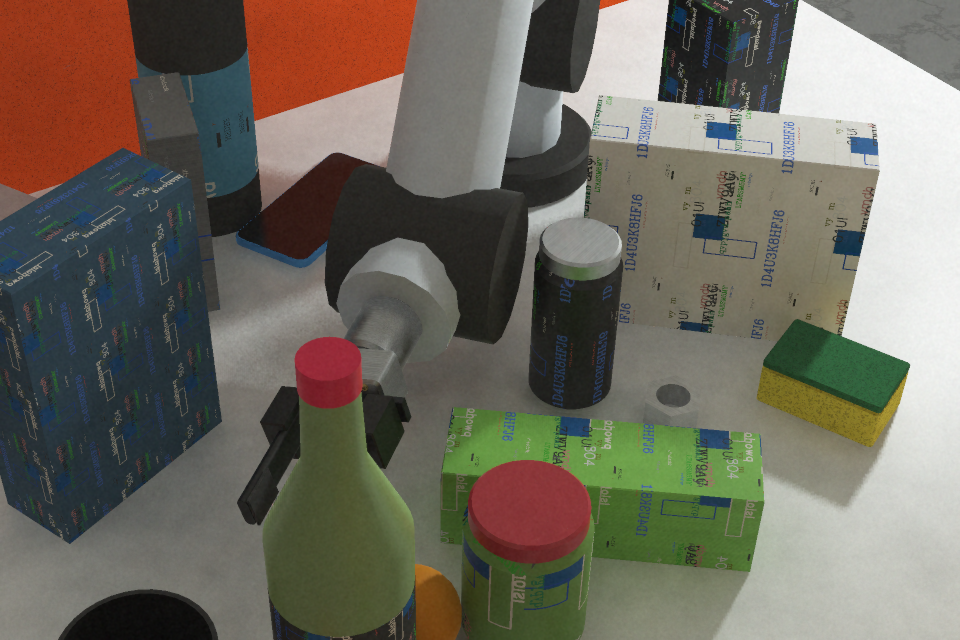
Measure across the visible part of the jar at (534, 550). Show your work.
True size ≈ 7.5 cm
Edges: (462, 549), (591, 551)
Apparent size = √((591 − 462)² + (551 − 549)²) = 129 px
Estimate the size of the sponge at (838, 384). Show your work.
True size ≈ 9.9 cm
Edges: (766, 356), (896, 408)
Apparent size = √((896 − 766)² + (408 − 356)²) = 140 px
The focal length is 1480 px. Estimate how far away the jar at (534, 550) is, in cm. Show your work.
Distance from the camera = focal length × true size / apparent size = 1480 × 7.5 / 129 = 86.0 cm
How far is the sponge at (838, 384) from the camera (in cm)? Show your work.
Distance from the camera = focal length × true size / apparent size = 1480 × 9.9 / 140 = 104.7 cm
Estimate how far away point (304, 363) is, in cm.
66.3
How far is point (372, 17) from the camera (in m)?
1.55
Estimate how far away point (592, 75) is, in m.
1.45
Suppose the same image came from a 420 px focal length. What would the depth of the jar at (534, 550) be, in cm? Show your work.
Distance from the camera = focal length × true size / apparent size = 420 × 7.5 / 129 = 24.4 cm
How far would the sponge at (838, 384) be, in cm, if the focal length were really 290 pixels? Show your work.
Distance from the camera = focal length × true size / apparent size = 290 × 9.9 / 140 = 20.5 cm
